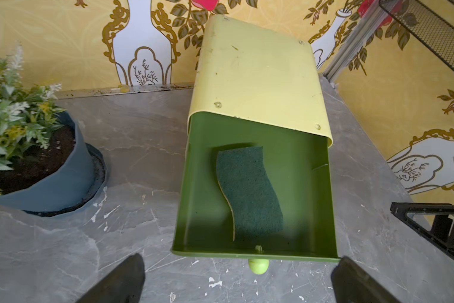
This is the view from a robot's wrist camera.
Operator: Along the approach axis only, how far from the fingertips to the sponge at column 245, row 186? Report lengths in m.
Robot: 0.154 m
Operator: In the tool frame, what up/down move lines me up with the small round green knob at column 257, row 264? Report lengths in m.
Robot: 0.113 m down
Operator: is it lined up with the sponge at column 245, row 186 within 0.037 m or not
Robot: no
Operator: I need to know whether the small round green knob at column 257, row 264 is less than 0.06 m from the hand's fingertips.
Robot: no
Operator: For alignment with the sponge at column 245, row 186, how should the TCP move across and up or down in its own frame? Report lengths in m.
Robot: 0.015 m right; 0.065 m down
